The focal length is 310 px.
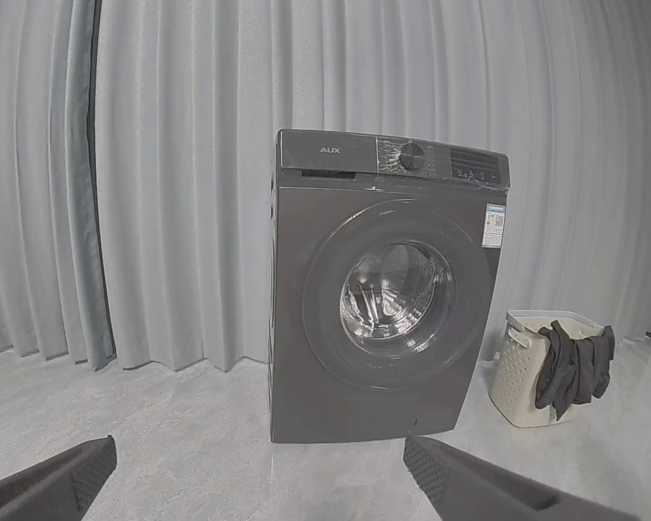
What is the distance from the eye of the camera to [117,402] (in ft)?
2.79

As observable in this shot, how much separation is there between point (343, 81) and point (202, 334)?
3.712 feet

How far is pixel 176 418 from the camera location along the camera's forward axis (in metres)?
0.84

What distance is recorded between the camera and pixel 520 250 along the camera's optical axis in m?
1.37

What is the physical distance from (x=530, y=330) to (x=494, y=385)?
0.31 metres

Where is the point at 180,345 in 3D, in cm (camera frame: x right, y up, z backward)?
(-56.6, -33.5, -110.2)

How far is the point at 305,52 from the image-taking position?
104.6 centimetres

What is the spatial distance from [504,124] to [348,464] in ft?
4.65

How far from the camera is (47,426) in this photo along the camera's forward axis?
25.36 inches

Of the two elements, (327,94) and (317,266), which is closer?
(317,266)

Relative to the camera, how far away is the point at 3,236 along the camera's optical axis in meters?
0.84

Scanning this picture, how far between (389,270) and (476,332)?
0.928ft

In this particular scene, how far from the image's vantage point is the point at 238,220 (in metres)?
1.11

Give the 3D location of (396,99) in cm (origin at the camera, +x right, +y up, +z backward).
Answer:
(28.6, 60.8, -112.8)

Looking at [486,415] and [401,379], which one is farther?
[486,415]

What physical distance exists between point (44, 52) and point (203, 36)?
65.6 cm

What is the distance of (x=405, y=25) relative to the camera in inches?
42.84

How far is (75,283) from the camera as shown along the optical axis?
899 millimetres

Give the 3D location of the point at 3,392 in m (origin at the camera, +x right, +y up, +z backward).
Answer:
(-1.207, -0.503, -0.709)

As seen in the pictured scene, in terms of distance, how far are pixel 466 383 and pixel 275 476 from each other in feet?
2.00

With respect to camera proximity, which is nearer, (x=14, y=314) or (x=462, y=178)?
(x=462, y=178)
